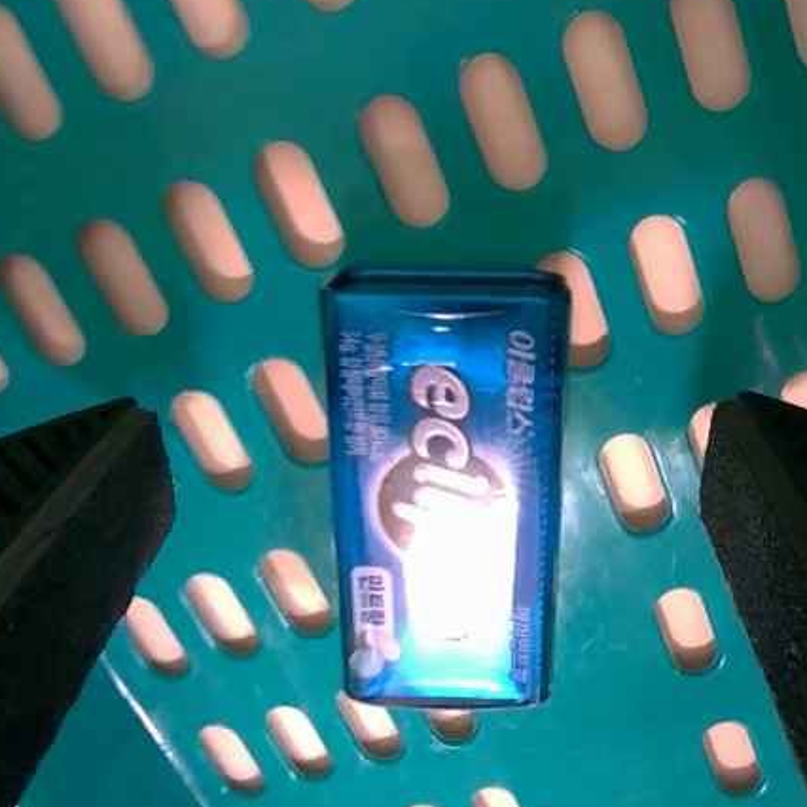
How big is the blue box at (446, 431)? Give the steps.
Real span ≈ 8.0 cm
Endpoints: (446, 271), (446, 705)
Span in pixels = 705 − 271 = 434 px
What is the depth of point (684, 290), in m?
0.134
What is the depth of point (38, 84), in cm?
12.2
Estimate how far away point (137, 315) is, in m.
0.135
